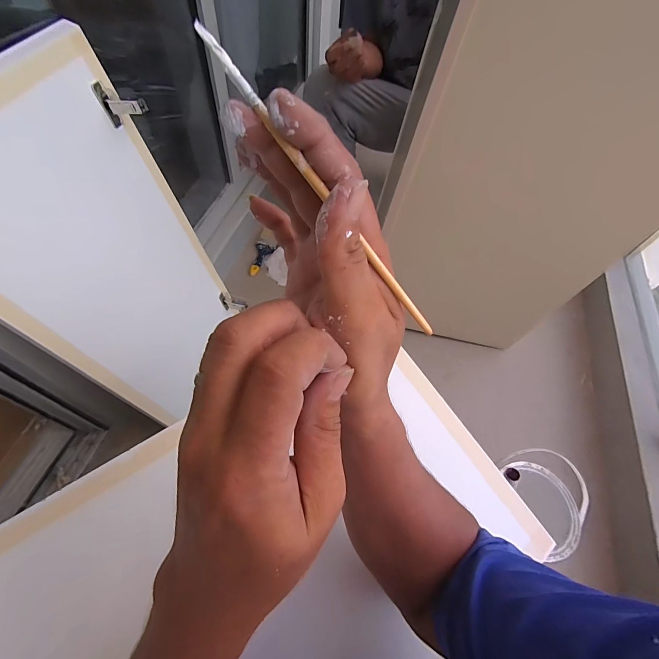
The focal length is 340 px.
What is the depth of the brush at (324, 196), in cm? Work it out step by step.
Opposite edges: (194, 20), (429, 335)
Physical size parallel to the image plane ≈ 18.8 cm
Size in pixels = √((429 - 194)² + (335 - 20)²) = 393 px
Distance from the camera = focal length × physical size / size in pixels = 340 × 18.8 / 393 = 16.3 cm
